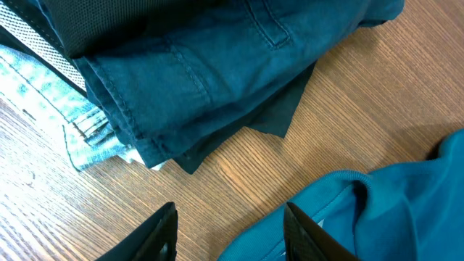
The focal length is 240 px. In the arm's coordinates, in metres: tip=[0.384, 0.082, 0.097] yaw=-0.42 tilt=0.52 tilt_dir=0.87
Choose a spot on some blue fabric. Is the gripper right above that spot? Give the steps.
Blue fabric: at (390, 210)
Spot straight below the gripper: (211, 174)
Offset right in the image: about 0.152 m
Offset up in the image: about -0.029 m
Image right, in the arm's axes = (cos(yaw), sin(yaw)) = (cos(-0.42), sin(-0.42)) = (0.913, -0.408)
Image up, in the arm's axes = (-sin(yaw), cos(yaw)) = (0.408, 0.913)
Move = offset right * image right + offset up * image up = 0.152 * (0.913, -0.408) + (-0.029) * (0.408, 0.913) = (0.127, -0.088) m
Goal = tip + move = (0.384, 0.082) + (0.127, -0.088) = (0.511, -0.006) m
Length of the move = sqrt(0.127^2 + (-0.088)^2) = 0.155 m
Lined up (within 0.02 m)? 0.155 >= 0.02, so no
